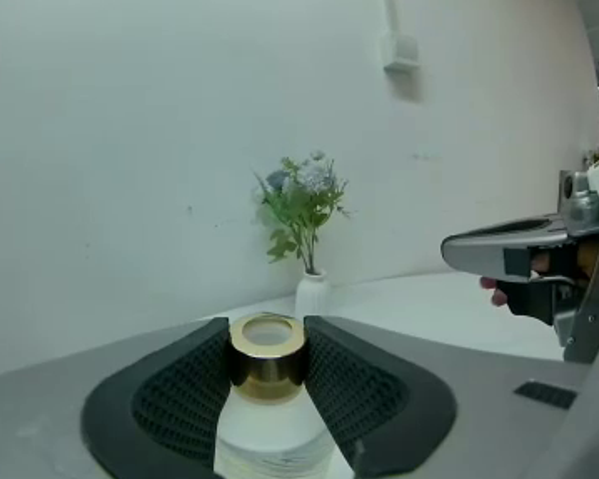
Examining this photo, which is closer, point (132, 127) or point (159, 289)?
point (132, 127)

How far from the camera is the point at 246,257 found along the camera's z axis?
1.755 ft

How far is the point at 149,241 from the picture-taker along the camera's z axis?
18.42 inches

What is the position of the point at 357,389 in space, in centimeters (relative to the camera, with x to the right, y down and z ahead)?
(2.1, 5.2, 8.3)

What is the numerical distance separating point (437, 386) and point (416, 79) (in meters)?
0.70

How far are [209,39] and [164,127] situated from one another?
213 mm

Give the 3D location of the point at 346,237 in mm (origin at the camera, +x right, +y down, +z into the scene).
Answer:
(108, -3, 591)

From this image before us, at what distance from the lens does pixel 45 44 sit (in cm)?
27.5

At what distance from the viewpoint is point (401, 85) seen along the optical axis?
1.771 ft

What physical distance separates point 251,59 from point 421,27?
19.25 inches

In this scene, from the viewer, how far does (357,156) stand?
0.55 m

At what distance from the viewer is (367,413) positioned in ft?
0.25

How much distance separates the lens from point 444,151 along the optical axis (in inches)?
24.38

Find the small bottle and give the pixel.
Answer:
(271,446)

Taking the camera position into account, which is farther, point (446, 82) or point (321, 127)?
point (446, 82)

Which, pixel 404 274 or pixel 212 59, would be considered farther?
pixel 404 274

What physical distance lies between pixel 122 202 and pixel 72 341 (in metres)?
0.39

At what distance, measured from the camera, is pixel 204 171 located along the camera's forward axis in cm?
46.5
